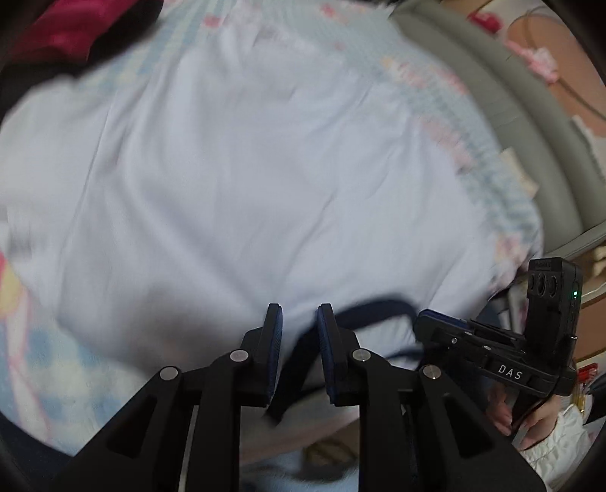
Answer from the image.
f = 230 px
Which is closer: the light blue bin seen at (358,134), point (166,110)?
I don't see any light blue bin in this image.
does the checked bedspread seen at (474,163) exceed 20 centimeters in distance from the camera
yes
Point to a white T-shirt, then give the depth in centimeters.
(246,182), 12 centimeters
